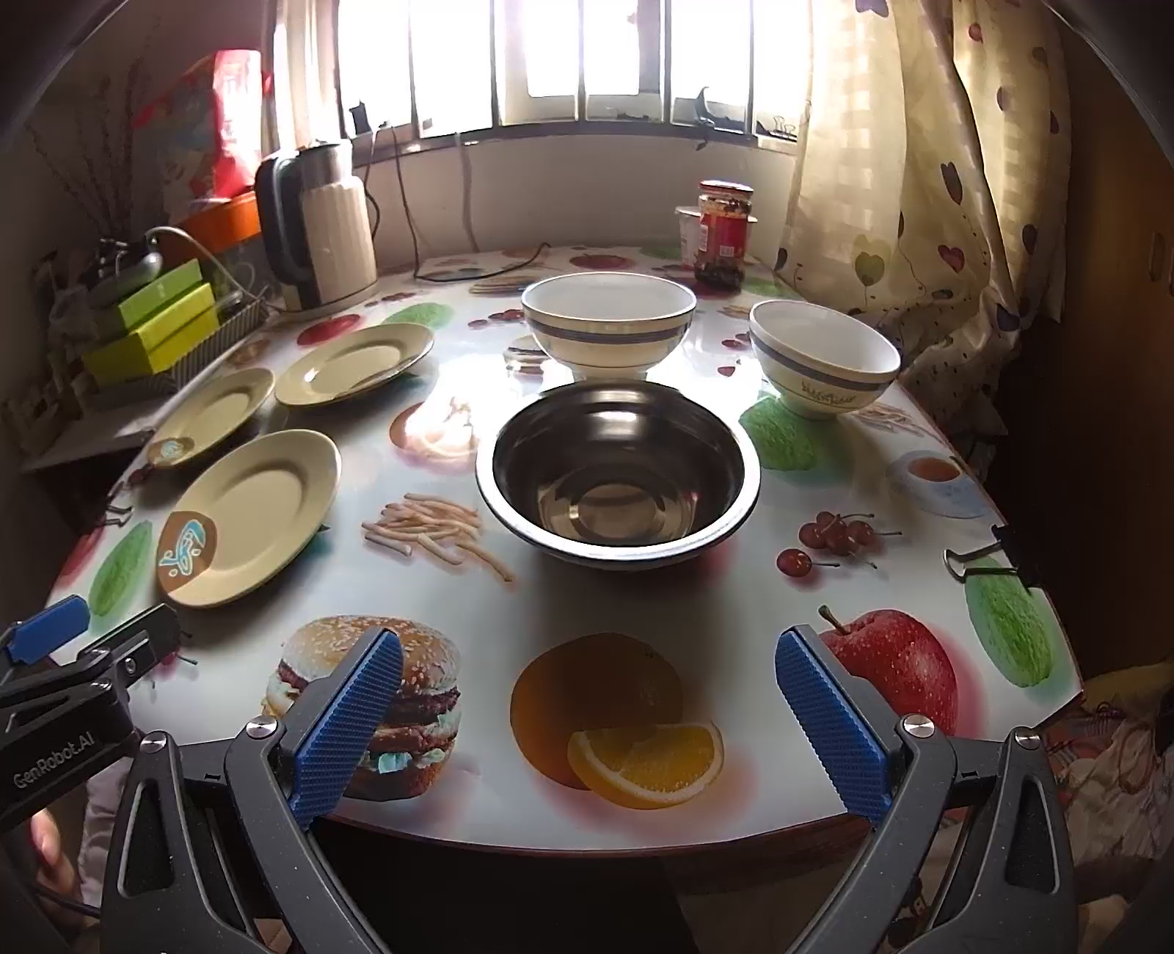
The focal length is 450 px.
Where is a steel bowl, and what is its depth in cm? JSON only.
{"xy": [613, 475], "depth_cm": 24.2}
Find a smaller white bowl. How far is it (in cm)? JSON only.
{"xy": [829, 365], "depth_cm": 22.7}
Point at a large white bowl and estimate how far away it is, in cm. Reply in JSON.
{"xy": [601, 323], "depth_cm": 22.9}
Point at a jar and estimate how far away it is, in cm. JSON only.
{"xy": [723, 203], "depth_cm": 42.3}
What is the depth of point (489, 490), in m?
0.185
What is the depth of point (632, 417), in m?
0.246
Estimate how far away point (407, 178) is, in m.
0.584
